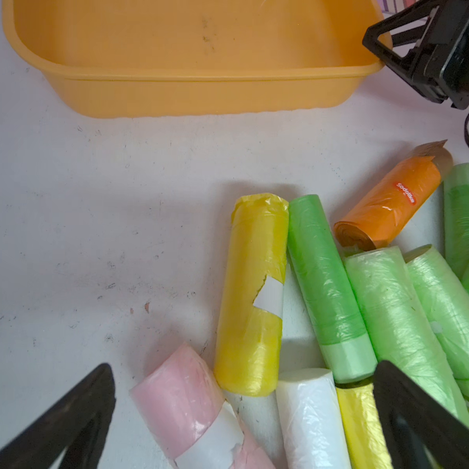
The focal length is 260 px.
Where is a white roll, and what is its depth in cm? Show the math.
Position in the image: (306, 389)
Edges: (281, 427), (340, 416)
Apparent size = √((340 − 281)² + (427 − 416)²) = 60 px
Real size ≈ 4.3 cm
Depth = focal length × real size ÷ apparent size = 260 × 4.3 ÷ 60 = 18.6 cm
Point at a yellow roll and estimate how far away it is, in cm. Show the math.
Position in the image: (248, 334)
Edges: (223, 291), (280, 296)
Apparent size = √((280 − 223)² + (296 − 291)²) = 57 px
Real size ≈ 4.5 cm
Depth = focal length × real size ÷ apparent size = 260 × 4.5 ÷ 57 = 20.5 cm
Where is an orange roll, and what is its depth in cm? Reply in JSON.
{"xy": [373, 222], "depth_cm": 23.7}
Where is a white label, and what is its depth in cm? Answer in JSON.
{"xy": [212, 451], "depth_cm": 16.1}
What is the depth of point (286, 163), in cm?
28.7
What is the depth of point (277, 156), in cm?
28.8
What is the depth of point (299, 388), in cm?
19.0
